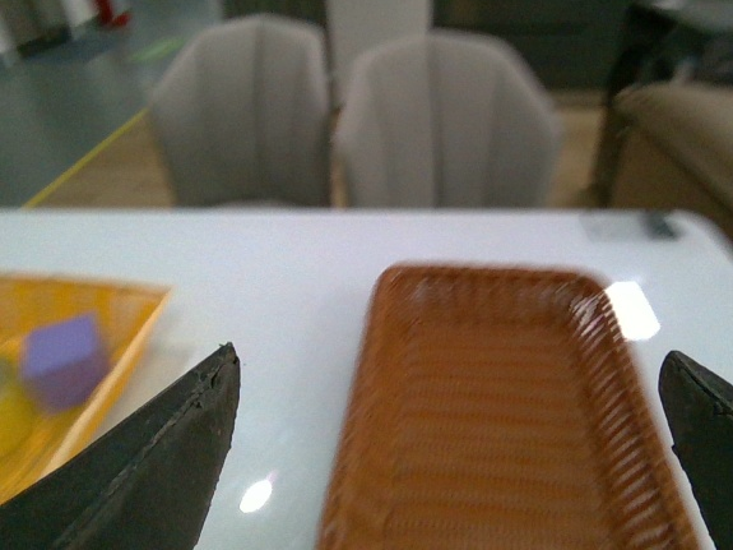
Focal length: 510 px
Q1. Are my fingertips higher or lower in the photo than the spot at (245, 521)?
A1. Higher

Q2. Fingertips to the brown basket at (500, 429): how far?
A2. Around 14.7in

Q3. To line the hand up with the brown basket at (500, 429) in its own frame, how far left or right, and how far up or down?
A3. Right by 2.8in; down by 11.3in

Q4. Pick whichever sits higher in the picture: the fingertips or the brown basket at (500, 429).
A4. The fingertips

